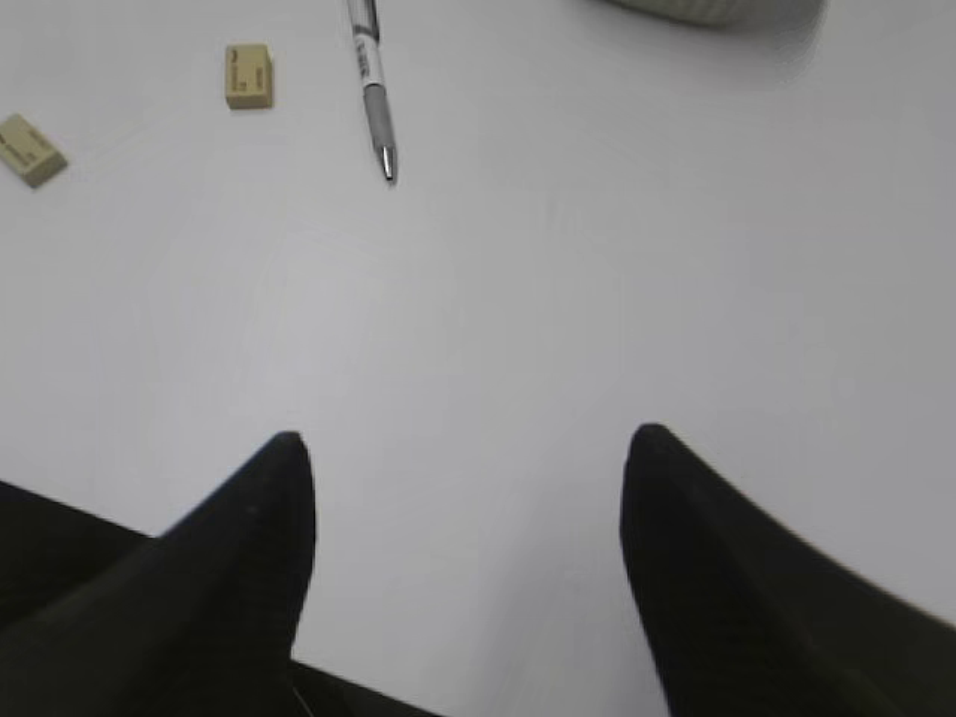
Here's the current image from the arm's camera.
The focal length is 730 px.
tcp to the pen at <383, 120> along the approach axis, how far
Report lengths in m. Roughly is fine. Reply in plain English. The pen at <383, 120> lies ahead of the gripper tips, along the gripper axis, by 0.29 m.
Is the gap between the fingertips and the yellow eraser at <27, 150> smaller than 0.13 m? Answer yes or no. no
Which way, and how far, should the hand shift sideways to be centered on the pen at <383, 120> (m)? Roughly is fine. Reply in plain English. In the left-right direction, the pen at <383, 120> is displaced from the claw by 0.04 m to the left.
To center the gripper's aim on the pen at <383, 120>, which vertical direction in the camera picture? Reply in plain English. In image space, the end effector points at the pen at <383, 120> after moving up.
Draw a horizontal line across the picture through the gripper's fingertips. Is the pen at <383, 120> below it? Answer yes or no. No.
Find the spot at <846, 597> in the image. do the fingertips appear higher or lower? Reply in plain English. The fingertips are higher in the image.
